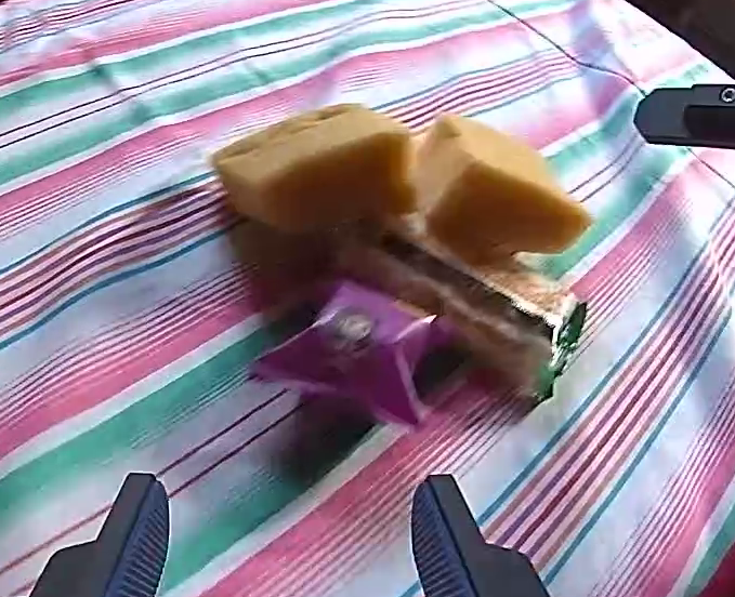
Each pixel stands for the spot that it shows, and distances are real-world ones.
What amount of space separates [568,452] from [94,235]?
0.665 feet

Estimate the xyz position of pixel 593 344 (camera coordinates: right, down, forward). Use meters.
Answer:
(0.101, 0.020, 0.284)

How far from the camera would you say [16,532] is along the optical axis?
0.554 feet

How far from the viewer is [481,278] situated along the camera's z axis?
0.263 m

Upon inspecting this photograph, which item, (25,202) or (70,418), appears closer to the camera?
(70,418)

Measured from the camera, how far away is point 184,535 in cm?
18.5

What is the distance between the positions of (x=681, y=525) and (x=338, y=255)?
0.571 ft

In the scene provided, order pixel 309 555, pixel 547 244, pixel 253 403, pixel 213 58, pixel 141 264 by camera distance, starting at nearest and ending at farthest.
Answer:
pixel 309 555
pixel 253 403
pixel 141 264
pixel 547 244
pixel 213 58

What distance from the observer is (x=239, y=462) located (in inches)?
8.16

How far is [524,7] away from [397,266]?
0.389 meters

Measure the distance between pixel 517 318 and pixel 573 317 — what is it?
0.032m

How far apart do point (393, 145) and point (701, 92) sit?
116 millimetres

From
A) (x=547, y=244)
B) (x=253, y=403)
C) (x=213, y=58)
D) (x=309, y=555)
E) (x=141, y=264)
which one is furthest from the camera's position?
(x=213, y=58)

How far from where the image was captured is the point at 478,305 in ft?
0.835

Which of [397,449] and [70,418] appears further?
[397,449]

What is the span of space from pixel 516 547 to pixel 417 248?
12.1 cm

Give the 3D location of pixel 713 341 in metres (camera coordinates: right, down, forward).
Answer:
(0.174, 0.020, 0.301)

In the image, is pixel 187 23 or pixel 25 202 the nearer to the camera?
pixel 25 202

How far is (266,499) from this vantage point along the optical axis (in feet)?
0.660

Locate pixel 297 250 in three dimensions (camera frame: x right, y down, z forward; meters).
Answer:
(-0.029, -0.020, 0.275)

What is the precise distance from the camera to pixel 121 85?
1.047 feet

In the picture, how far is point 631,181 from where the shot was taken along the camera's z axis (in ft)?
1.252

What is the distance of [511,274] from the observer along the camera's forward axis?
27.3 cm
